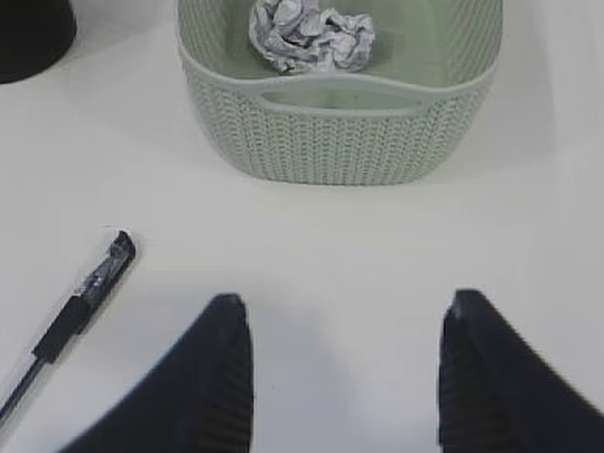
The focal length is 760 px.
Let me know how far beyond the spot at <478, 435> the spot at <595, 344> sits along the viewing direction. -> The spot at <595, 344> is farther by 25.8 centimeters.
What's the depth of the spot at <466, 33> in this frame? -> Maybe 40.5 centimeters.
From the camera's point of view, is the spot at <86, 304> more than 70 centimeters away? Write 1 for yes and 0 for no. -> 0
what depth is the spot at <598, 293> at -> That's 36.6 centimeters.
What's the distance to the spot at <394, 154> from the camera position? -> Maybe 36.0 centimeters.
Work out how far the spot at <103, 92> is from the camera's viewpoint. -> Somewhere near 43.6 centimeters.
